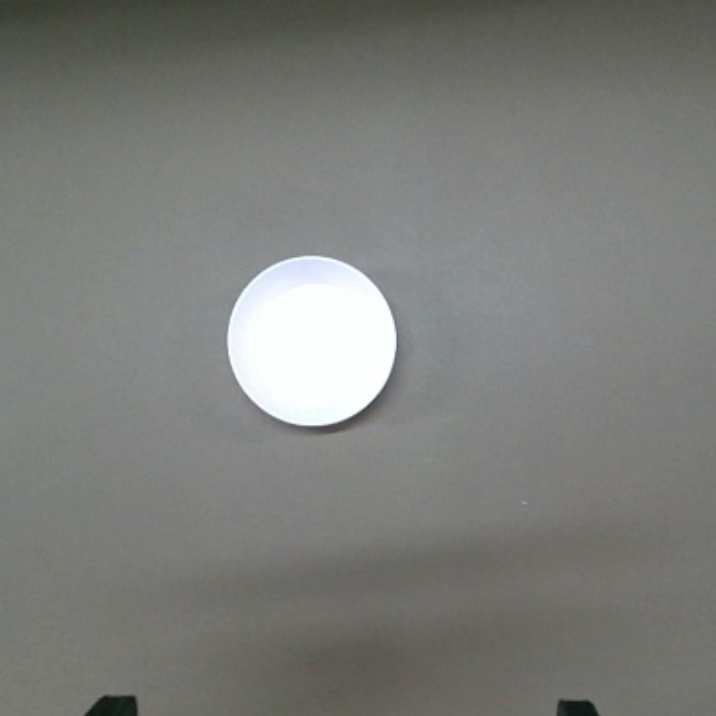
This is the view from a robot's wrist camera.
Check whether the width of the white bowl at pixel (309, 333) is under 20 centimetres. Reply YES or NO. YES
